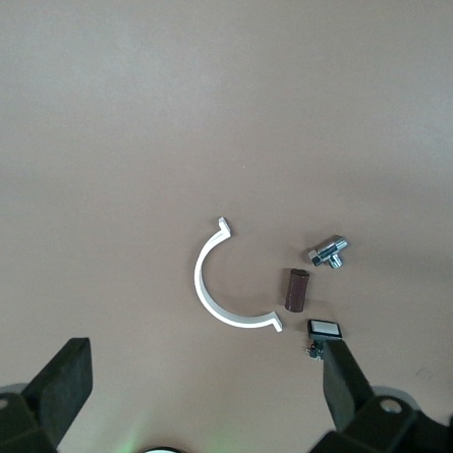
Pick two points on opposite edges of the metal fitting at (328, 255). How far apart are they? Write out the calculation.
True span: about 5.3 cm
Endpoints: (314, 264), (345, 246)
Apparent span = sqrt((345 - 314)^2 + (264 - 246)^2) = 36 px
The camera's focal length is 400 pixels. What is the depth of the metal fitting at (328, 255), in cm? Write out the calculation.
Distance = focal length * true span / apparent span = 400 * 5.3 / 36 = 58.9 cm
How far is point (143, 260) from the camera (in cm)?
62.3
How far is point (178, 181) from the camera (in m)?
0.59
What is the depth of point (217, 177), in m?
0.59
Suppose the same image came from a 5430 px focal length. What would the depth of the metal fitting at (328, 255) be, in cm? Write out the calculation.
Distance = focal length * true span / apparent span = 5430 * 5.3 / 36 = 799.4 cm
